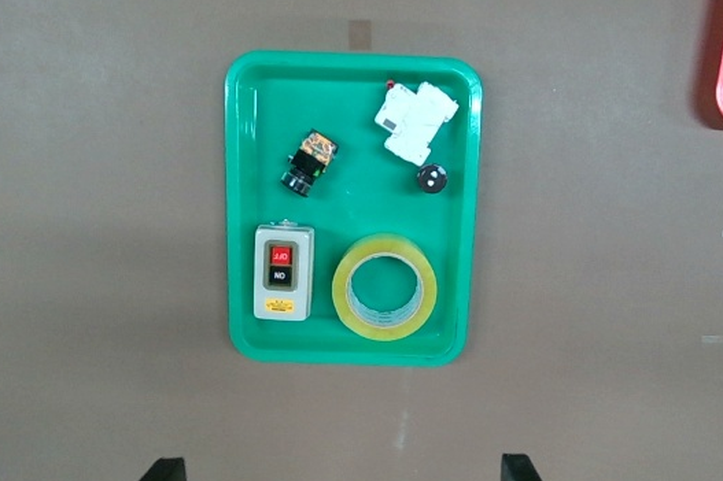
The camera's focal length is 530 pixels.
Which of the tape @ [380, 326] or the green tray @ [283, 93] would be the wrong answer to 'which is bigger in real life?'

the tape

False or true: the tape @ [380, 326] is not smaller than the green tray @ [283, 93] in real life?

false

